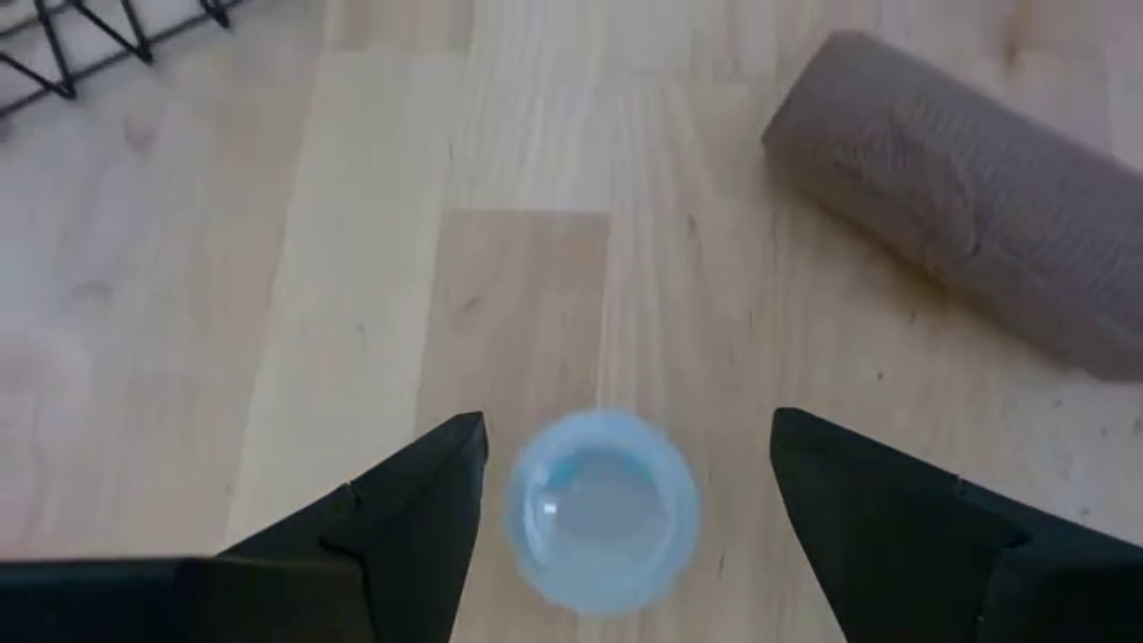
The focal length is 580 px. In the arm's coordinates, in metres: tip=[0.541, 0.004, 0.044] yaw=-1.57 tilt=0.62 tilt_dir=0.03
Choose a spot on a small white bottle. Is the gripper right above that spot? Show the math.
Small white bottle: at (600, 509)
Spot straight below the gripper: (624, 436)
Gap right in the image ≈ -0.005 m
Gap up in the image ≈ -0.016 m
Image right, in the arm's axes = (cos(yaw), sin(yaw)) = (cos(-1.57), sin(-1.57)) = (0.001, -1.000)
Image up, in the arm's axes = (-sin(yaw), cos(yaw)) = (1.000, 0.001)
Move = gap right × image right + gap up × image up = -0.005 × (0.001, -1.000) + (-0.016) × (1.000, 0.001) = (-0.016, 0.005) m
Goal = tip + move = (0.541, 0.004) + (-0.016, 0.005) = (0.525, 0.009) m
Length of the move = √((-0.016)² + 0.005²) = 0.017 m
Lined up (within 0.02 m)? 0.017 < 0.02, so yes
